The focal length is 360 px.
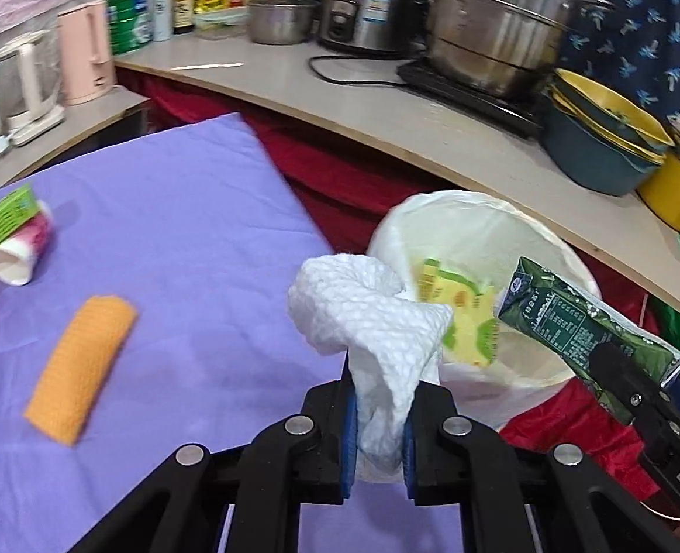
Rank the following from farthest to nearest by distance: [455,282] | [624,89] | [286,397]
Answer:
1. [624,89]
2. [455,282]
3. [286,397]

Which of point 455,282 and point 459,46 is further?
point 459,46

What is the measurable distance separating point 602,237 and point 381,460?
451mm

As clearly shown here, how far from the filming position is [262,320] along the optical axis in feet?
0.992

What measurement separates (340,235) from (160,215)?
1.190 ft

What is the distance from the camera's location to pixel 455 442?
0.067 m

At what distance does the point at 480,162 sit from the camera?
450 mm

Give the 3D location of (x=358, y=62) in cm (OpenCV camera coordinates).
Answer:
(3.1, -46.1, 68.2)

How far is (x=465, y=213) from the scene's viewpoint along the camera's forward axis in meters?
0.413

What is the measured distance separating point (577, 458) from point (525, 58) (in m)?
0.629

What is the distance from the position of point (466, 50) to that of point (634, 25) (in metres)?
0.497

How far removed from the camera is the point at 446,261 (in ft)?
1.542

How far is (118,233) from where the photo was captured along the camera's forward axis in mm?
342

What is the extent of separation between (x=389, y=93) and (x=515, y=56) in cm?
23.5

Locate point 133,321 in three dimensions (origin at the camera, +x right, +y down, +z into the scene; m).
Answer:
(-0.182, 0.040, 0.277)

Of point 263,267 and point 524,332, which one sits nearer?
point 524,332

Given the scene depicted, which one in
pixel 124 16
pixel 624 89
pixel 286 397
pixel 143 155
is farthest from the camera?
pixel 124 16

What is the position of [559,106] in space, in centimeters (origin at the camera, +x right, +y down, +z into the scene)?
(33.0, -26.0, 43.1)

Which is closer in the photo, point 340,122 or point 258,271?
point 258,271

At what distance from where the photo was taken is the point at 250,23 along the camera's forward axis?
2.331ft

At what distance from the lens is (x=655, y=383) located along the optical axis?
107 millimetres

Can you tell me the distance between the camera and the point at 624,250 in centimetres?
37.1

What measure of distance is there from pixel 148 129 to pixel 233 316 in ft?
2.056
